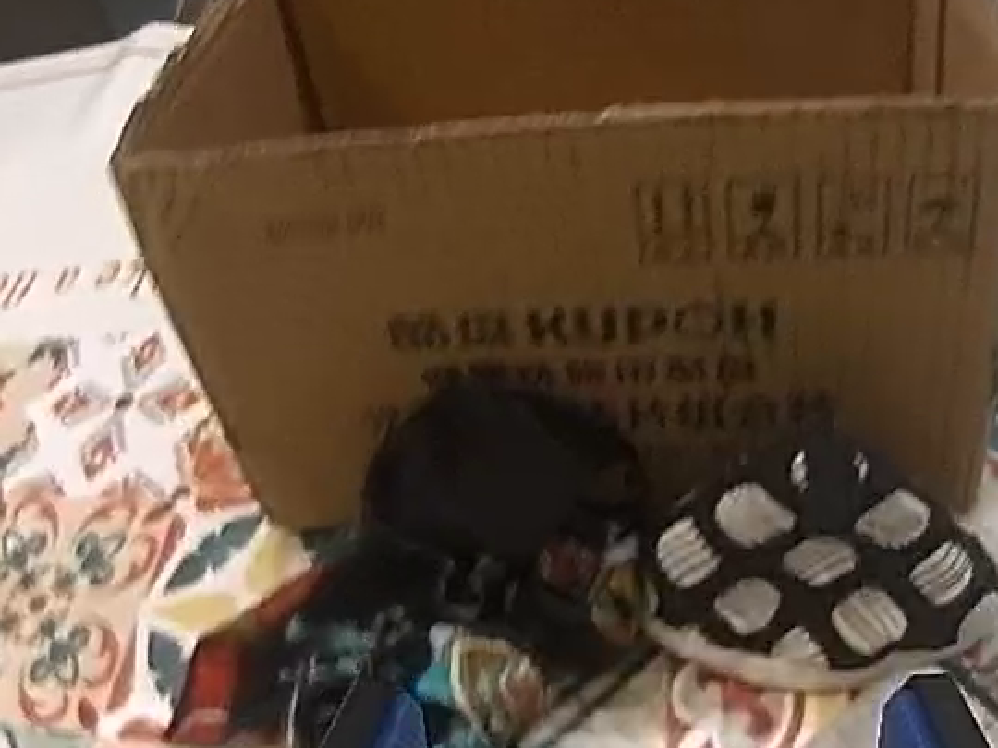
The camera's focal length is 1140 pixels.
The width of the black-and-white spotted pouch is 87 mm.
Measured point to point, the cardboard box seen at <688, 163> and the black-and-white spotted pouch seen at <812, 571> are 114 mm apart.
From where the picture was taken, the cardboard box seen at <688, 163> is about 256 mm away.
